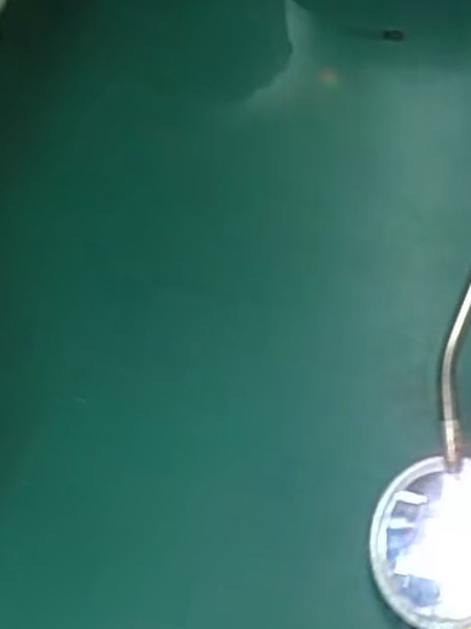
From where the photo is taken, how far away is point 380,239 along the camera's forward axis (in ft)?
1.56

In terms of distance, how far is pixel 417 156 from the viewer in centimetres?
44.1

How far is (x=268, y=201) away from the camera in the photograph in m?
0.47

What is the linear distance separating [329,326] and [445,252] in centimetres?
7.8

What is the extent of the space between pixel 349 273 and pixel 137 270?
0.380 ft

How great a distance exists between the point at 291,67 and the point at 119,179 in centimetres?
10.9

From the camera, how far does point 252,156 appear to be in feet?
1.49

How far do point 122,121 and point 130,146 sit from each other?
13 mm

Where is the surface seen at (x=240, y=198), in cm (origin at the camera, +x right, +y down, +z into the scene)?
(0.4, -6.2, 46.9)

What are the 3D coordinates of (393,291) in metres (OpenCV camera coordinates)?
(0.090, -0.013, 0.490)

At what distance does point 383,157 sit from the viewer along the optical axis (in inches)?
17.51

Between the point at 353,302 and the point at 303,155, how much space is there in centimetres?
9.1

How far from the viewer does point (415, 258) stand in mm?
479

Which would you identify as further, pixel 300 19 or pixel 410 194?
pixel 410 194

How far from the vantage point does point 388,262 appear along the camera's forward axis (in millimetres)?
482

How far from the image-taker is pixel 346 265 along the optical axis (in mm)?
484

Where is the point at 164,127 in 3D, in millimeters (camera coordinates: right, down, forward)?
(-35, -96, 455)

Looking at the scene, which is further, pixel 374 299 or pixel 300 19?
pixel 374 299

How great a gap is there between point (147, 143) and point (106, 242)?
0.06m

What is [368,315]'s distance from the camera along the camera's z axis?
49.4 cm
